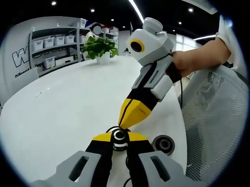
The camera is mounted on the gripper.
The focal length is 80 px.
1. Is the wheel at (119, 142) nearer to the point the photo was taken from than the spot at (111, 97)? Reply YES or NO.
YES
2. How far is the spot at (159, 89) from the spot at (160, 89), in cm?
Roughly 0.2 cm
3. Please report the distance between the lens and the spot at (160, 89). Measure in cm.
Roughly 10.3 cm
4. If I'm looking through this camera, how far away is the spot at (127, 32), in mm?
Roughly 4519 mm
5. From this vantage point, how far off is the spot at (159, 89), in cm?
Roughly 10.2 cm
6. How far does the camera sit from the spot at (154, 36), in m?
Roughly 0.099 m
